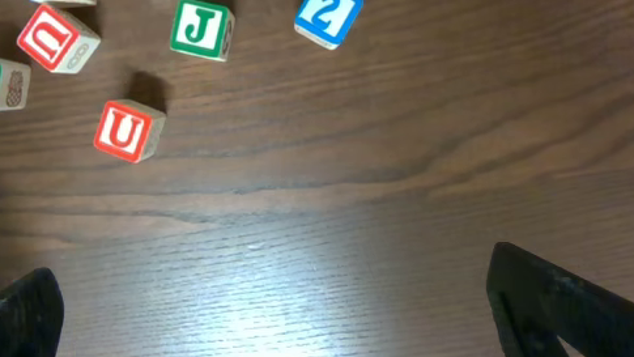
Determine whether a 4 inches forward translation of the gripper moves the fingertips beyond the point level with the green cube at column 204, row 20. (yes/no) No.
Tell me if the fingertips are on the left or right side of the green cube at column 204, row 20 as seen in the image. right
